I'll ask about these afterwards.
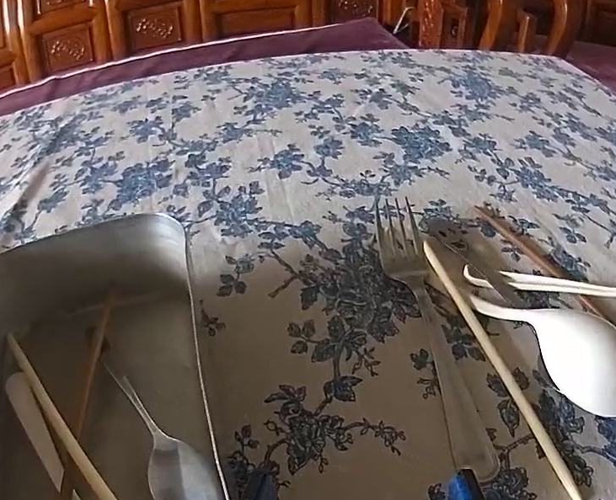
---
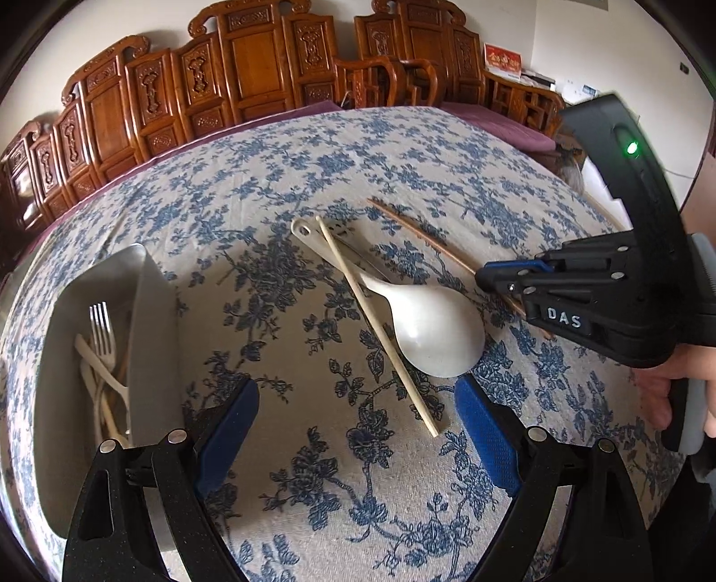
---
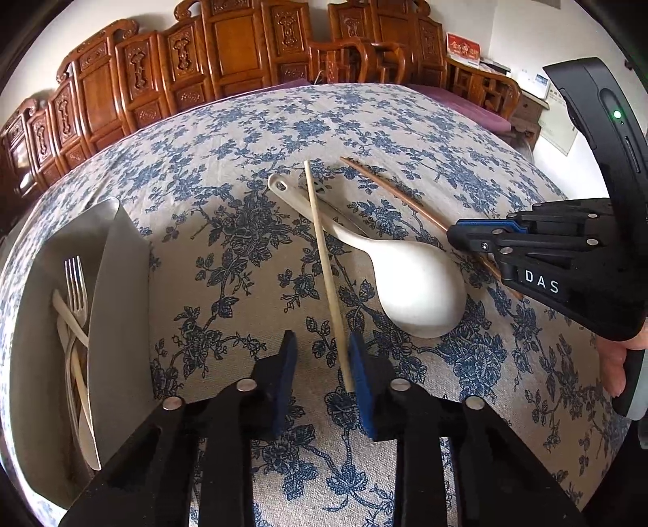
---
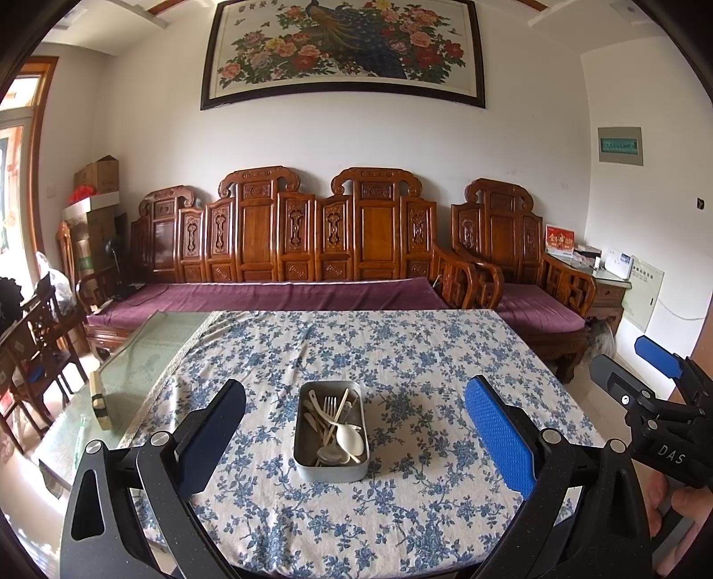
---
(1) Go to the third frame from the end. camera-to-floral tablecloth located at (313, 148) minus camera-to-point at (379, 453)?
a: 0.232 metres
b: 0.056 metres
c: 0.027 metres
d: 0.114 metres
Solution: a: 0.232 metres
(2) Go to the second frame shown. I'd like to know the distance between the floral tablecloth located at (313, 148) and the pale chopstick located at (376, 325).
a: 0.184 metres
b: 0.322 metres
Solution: b: 0.322 metres
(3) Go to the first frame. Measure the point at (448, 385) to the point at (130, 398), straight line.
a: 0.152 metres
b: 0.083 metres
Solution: a: 0.152 metres
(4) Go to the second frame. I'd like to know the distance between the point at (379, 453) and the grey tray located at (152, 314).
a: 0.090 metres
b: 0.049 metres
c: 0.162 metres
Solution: c: 0.162 metres
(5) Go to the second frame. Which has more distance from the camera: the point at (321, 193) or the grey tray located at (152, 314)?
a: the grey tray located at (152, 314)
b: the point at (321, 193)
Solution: b: the point at (321, 193)
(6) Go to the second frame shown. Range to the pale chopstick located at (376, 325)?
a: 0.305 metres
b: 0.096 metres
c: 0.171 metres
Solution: c: 0.171 metres
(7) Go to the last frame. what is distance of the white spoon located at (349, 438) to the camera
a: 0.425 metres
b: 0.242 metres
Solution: a: 0.425 metres
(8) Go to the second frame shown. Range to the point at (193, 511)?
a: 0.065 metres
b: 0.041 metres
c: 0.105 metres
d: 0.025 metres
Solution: b: 0.041 metres
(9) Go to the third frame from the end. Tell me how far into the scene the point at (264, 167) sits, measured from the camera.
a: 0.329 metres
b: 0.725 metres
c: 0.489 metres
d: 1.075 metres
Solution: a: 0.329 metres
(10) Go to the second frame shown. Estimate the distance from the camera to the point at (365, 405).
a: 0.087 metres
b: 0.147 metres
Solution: b: 0.147 metres
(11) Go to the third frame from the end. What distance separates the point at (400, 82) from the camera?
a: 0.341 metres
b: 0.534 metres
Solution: b: 0.534 metres
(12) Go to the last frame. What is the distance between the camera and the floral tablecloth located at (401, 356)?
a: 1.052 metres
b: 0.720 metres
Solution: b: 0.720 metres
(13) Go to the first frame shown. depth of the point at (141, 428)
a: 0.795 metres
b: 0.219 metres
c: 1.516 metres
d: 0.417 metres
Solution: b: 0.219 metres
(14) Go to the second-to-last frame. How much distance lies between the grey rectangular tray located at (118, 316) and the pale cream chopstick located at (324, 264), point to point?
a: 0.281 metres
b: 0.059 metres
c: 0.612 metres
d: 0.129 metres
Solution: d: 0.129 metres
